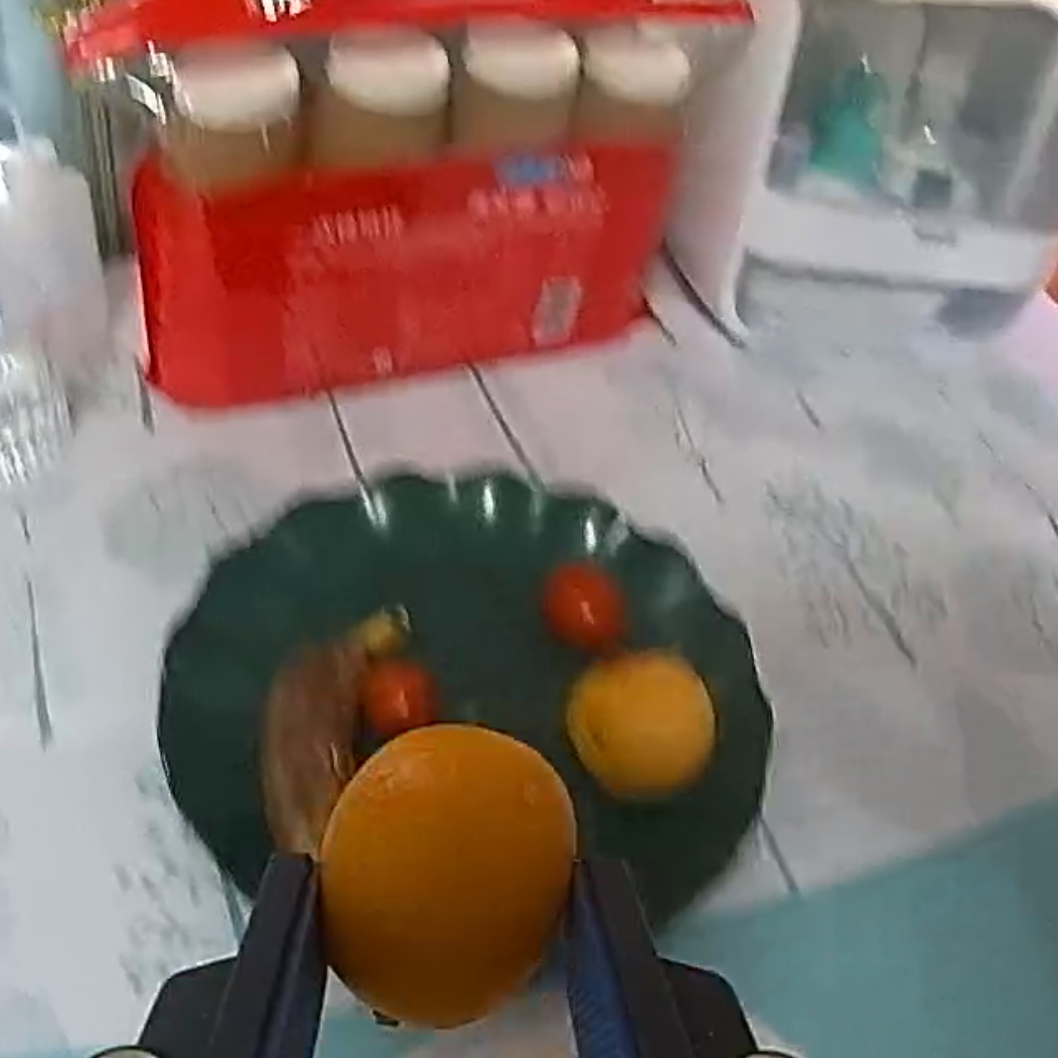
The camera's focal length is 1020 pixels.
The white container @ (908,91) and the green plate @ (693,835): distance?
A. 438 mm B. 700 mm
A
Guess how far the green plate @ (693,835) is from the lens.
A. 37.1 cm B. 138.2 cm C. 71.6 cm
A
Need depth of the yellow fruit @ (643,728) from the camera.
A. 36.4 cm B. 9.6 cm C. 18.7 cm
A
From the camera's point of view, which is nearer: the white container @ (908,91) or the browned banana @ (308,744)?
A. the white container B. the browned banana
B
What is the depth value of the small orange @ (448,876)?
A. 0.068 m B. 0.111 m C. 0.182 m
B
